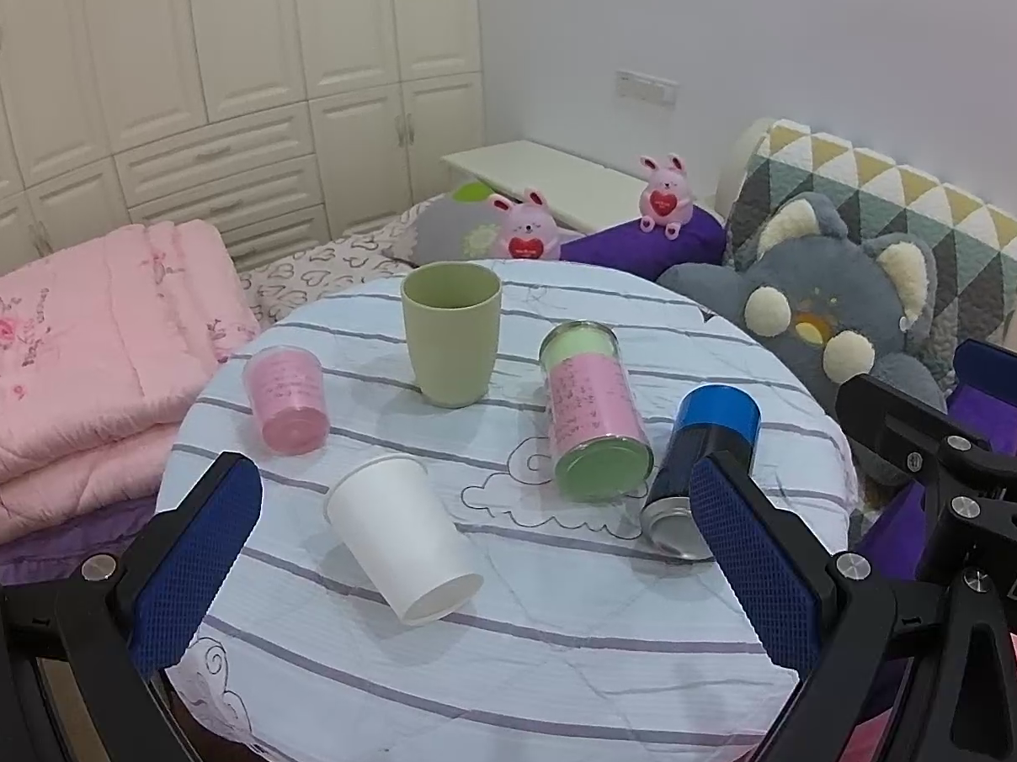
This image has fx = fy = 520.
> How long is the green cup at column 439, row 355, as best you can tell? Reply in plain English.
Around 12.0 centimetres, longest side.
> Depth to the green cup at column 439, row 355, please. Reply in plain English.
39.5 centimetres.
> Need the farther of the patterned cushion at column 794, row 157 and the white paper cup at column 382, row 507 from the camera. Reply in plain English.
The patterned cushion sits farther back.
